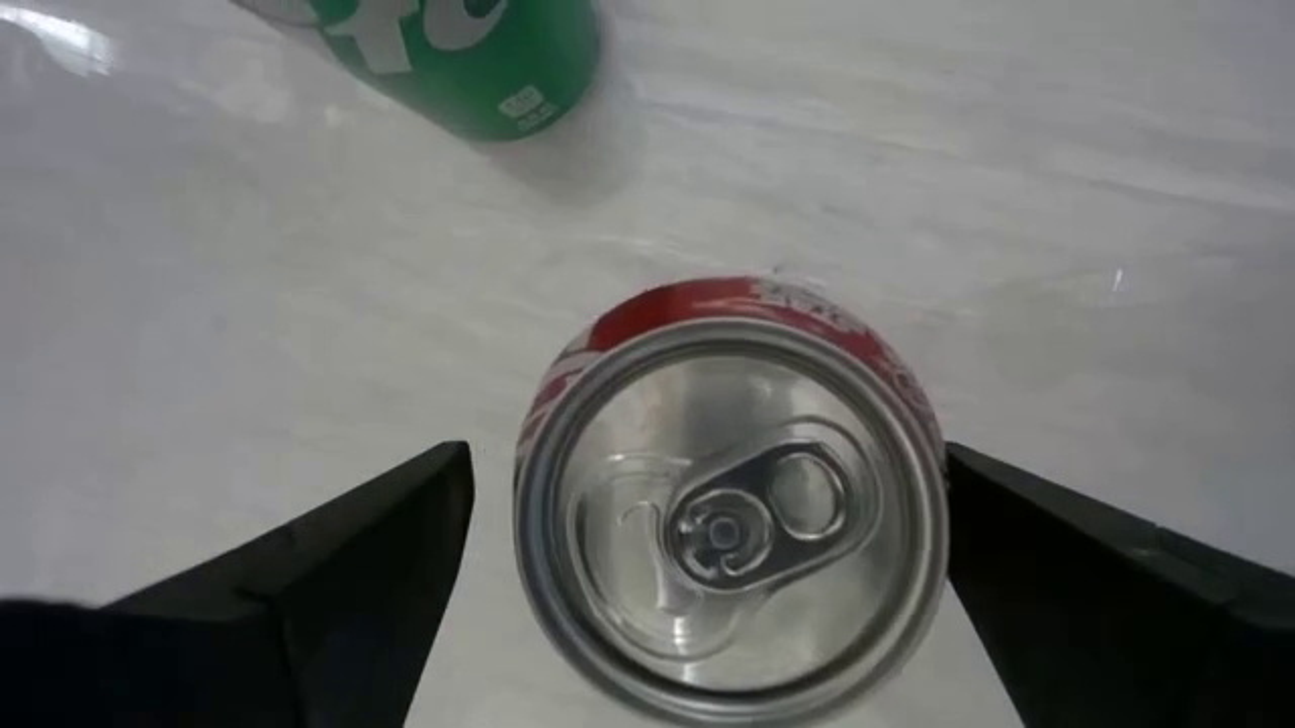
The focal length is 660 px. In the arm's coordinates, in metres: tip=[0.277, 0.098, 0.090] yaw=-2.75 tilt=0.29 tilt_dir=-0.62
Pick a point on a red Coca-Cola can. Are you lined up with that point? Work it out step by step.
Red Coca-Cola can: at (731, 520)
Going straight down, the gripper lands at: (709, 478)
Error right in the picture ≈ 0.004 m
Error up in the picture ≈ -0.001 m
Picture right, in the arm's axes = (cos(yaw), sin(yaw)) = (cos(-2.75), sin(-2.75)) = (-0.924, -0.382)
Picture up, in the arm's axes = (-sin(yaw), cos(yaw)) = (0.382, -0.924)
Move = error right × picture right + error up × picture up = 0.004 × (-0.924, -0.382) + (-0.001) × (0.382, -0.924) = (-0.004, -0.001) m
New position = tip + move = (0.277, 0.098) + (-0.004, -0.001) = (0.273, 0.097) m
Length of the move = √((-0.004)² + (-0.001)²) = 0.004 m
Lined up (within 0.02 m)? 0.004 < 0.02, so yes
